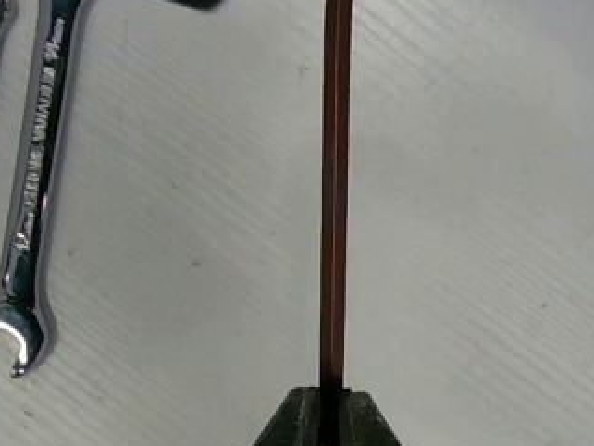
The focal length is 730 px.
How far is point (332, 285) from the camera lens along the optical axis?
5.47 inches

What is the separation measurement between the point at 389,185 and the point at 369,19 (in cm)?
5.1

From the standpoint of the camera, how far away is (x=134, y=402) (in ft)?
0.755

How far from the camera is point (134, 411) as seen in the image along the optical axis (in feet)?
0.755

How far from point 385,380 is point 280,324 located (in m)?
0.038

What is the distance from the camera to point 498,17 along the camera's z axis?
22.8 cm

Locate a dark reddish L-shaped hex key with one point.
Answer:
[335, 161]

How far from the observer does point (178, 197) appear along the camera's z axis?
0.755 ft

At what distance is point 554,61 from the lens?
0.228 meters

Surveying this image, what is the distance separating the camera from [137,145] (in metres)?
0.231

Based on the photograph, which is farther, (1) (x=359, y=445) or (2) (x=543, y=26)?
(2) (x=543, y=26)

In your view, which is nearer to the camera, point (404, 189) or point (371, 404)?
point (371, 404)

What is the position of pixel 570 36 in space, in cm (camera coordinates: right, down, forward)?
(8.5, -5.7, 22.8)

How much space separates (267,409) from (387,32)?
0.123m

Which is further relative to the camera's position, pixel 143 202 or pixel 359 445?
pixel 143 202

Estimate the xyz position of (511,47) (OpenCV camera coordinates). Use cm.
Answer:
(6.6, -5.4, 22.8)

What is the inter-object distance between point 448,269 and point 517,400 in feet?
0.158

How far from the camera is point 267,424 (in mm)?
116
